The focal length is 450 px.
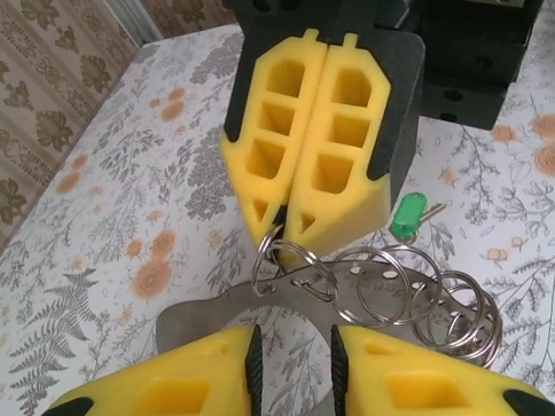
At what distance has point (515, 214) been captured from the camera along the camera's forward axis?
1.167 ft

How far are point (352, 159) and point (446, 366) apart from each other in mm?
60

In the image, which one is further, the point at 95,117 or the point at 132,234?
the point at 95,117

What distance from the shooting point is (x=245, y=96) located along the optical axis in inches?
5.08

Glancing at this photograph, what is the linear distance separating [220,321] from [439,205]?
219mm

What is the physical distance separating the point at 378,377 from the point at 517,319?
0.291 meters

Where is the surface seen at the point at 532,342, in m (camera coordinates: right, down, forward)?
(0.172, 0.090, 0.299)

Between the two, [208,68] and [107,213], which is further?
[208,68]

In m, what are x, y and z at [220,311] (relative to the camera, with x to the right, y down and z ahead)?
(-0.051, 0.093, 0.410)

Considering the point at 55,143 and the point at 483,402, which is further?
the point at 55,143

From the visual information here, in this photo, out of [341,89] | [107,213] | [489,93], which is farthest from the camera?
[107,213]

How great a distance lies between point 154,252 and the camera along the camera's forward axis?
49.2 cm

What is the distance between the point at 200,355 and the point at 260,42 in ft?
0.292

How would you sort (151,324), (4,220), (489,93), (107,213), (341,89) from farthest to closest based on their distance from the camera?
(4,220)
(107,213)
(151,324)
(489,93)
(341,89)

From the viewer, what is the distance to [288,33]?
0.126 meters

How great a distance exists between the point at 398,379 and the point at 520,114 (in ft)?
1.367

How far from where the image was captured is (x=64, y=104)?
2.417ft

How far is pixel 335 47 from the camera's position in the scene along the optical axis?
0.120m

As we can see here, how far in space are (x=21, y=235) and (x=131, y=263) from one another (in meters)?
0.222

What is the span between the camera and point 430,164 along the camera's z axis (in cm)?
41.8

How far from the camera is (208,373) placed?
2.87 inches

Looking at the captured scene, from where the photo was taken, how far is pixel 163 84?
715mm

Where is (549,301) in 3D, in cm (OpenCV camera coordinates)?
(19.1, 6.6, 31.0)
